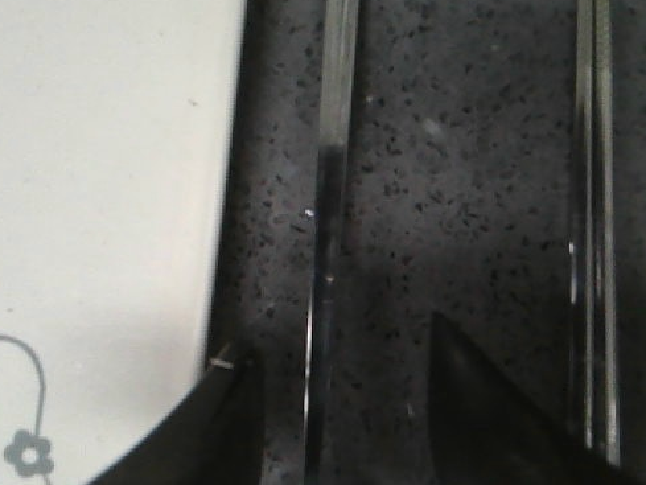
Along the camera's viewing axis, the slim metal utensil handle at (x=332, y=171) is 159 millimetres out.
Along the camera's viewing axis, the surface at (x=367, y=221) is 163 millimetres out.
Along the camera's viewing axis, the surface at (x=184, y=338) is 160 millimetres out.
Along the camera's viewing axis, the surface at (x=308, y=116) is 162 millimetres out.
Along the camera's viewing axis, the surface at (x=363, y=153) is 163 millimetres out.
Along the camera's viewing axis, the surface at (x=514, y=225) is 162 millimetres out.
